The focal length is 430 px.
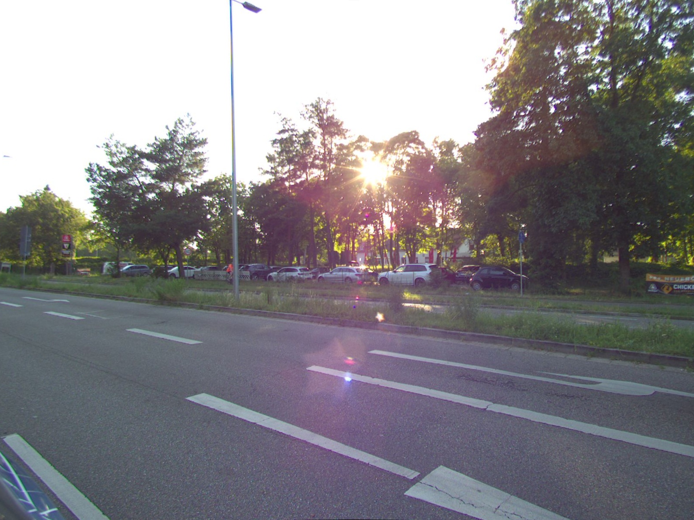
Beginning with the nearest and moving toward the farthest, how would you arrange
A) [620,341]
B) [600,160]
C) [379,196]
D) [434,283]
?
1. [620,341]
2. [600,160]
3. [434,283]
4. [379,196]

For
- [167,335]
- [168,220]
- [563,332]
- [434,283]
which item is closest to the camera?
[563,332]

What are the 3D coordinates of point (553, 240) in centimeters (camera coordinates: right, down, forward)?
(1130, -104, 2342)

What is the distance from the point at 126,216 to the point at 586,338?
128 feet

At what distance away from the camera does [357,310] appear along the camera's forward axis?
1022cm

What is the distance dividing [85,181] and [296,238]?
23.7 meters

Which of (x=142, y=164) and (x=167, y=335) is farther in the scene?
(x=142, y=164)

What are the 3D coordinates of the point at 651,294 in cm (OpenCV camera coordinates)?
(1484, 161, 2075)

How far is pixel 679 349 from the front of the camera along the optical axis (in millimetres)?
6121

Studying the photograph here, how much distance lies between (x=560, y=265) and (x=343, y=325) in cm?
1841

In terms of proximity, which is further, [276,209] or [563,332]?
[276,209]

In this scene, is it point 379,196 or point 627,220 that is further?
point 379,196

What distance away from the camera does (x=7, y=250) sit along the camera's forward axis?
78564mm

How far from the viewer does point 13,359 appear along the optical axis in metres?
7.06

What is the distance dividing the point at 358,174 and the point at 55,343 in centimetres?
4089

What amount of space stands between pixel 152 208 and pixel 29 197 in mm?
44975

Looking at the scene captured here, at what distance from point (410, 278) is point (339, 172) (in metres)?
19.7

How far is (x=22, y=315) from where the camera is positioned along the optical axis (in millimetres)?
13540

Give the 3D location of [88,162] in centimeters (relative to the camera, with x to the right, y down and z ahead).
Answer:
(-2118, -775, 3593)

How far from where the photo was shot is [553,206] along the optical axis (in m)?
20.0

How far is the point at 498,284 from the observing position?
83.0 feet

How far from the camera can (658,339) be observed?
6.70 m

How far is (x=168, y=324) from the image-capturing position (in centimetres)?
1096
